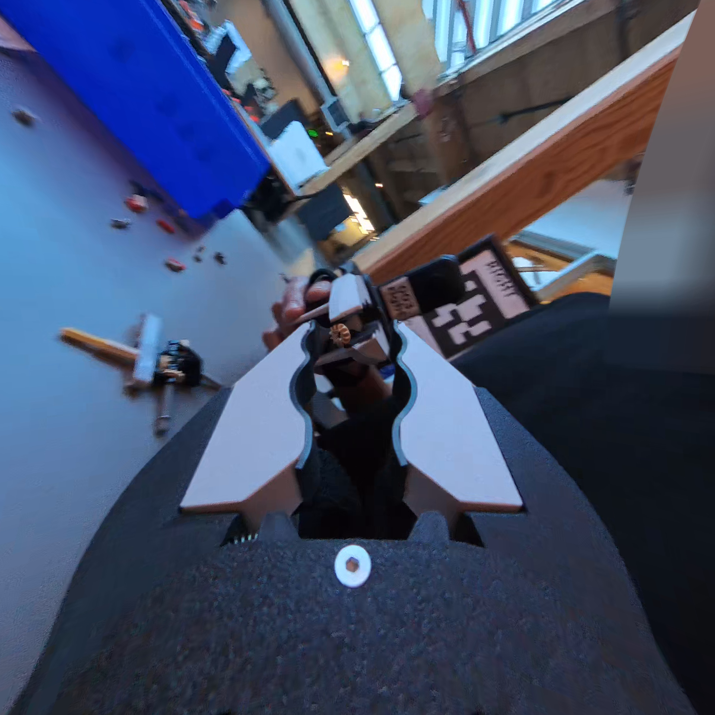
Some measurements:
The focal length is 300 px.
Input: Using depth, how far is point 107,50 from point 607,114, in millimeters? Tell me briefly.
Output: The distance separating point 107,50 and point 607,114 is roughly 996 millimetres.
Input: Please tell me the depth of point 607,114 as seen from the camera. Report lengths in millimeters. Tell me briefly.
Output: The distance from the camera to point 607,114 is 725 millimetres.
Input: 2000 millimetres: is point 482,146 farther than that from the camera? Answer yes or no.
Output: Yes
